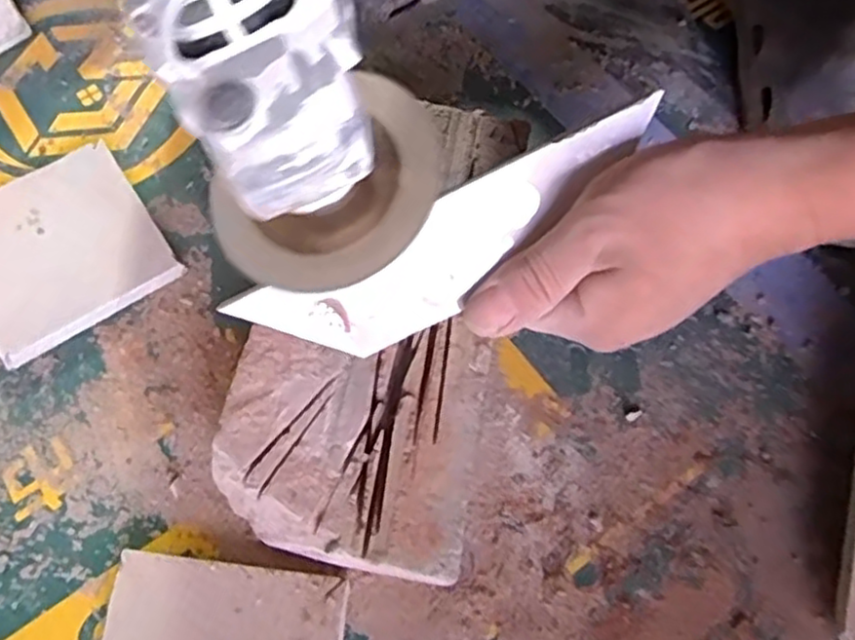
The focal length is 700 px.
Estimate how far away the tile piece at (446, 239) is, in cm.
27.6
